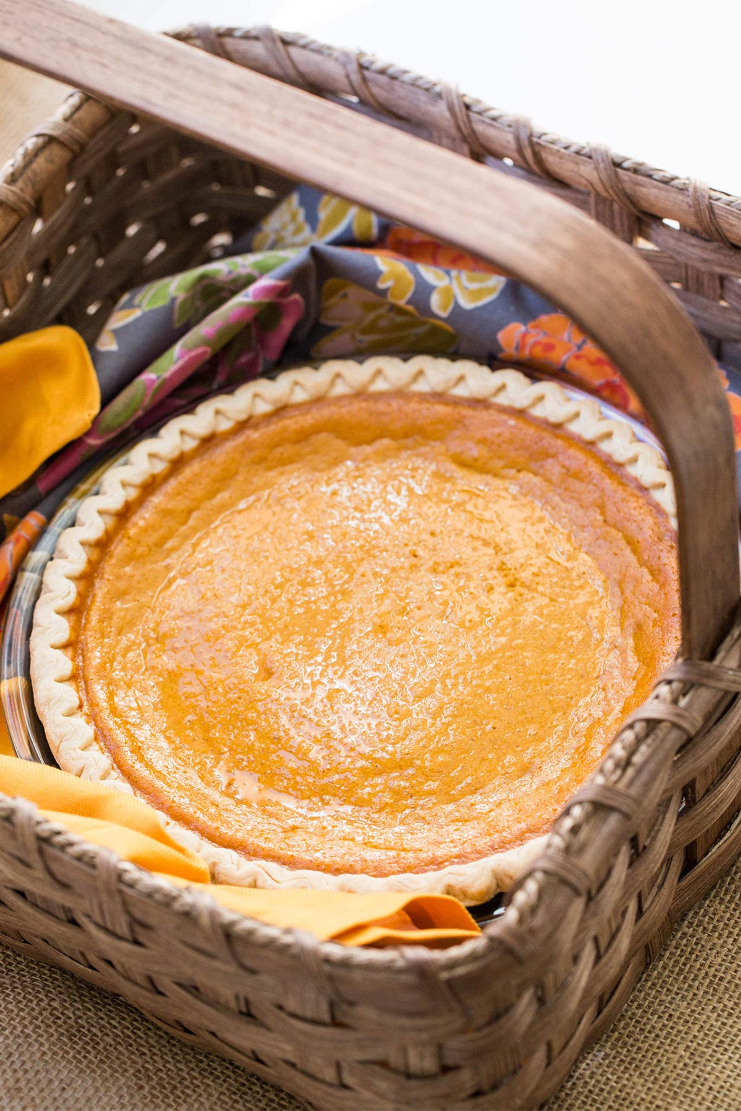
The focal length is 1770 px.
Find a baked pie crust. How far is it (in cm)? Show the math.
Pixel: (382, 615)
Endpoints: (36, 703), (671, 544)
Size in the image = sqrt((671 - 36)**2 + (703 - 544)**2) = 655 px
True size ~ 24.0 cm
Depth = focal length * true size / size in the image = 1770 * 24.0 / 655 = 64.9 cm
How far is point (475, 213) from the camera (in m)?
0.512
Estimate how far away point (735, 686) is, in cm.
54.1
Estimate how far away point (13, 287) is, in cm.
69.7
